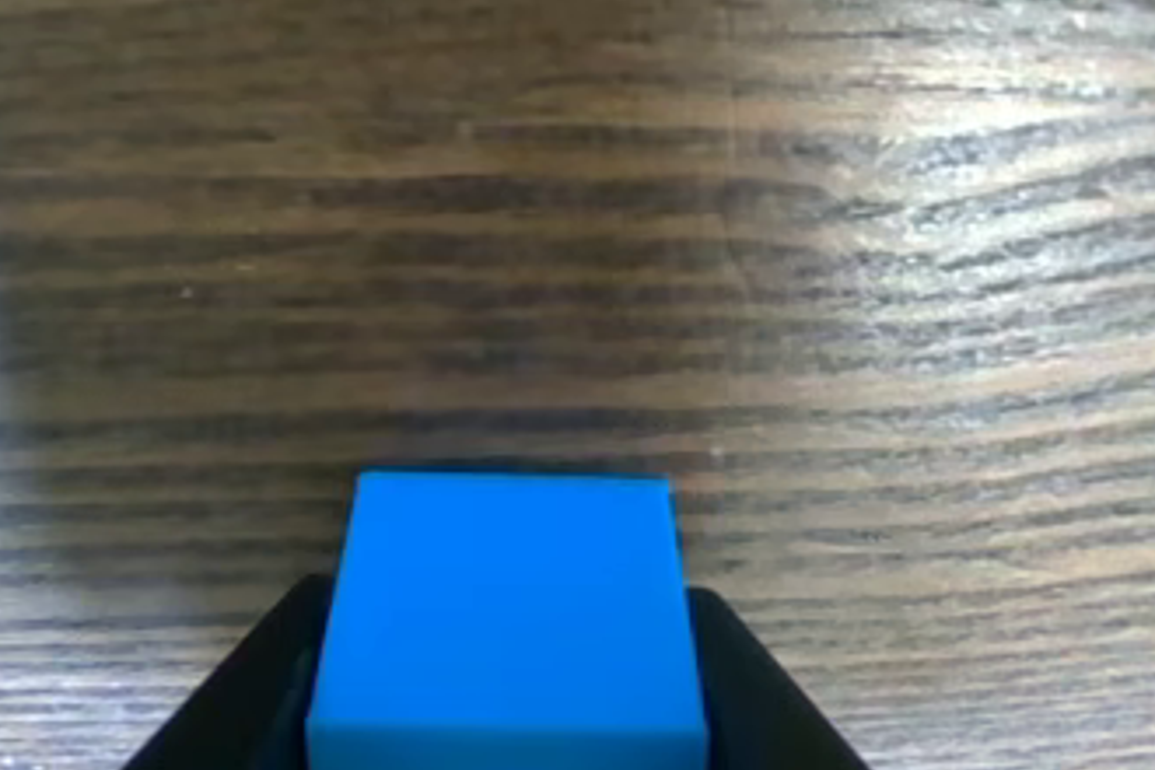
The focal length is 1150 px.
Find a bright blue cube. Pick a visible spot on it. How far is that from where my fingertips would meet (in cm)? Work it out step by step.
Where the fingertips would meet: at (506, 635), depth: about 9.8 cm
Bright blue cube: at (505, 722), depth: about 7.5 cm
Ahead = object depth - fingertip depth = 7.5 - 9.8 = -2.3 cm
Right of the fingertips: about 0.0 cm
Down from the fingertips: about -0.1 cm
Straight-line distance = sqrt(ahead^2 + right^2 + down^2) = sqrt((-2.3)^2 + 0.0^2 + (-0.1)^2) = 2.3 cm
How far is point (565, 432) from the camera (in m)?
0.093
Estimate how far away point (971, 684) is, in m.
0.105
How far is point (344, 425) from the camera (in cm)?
9.3
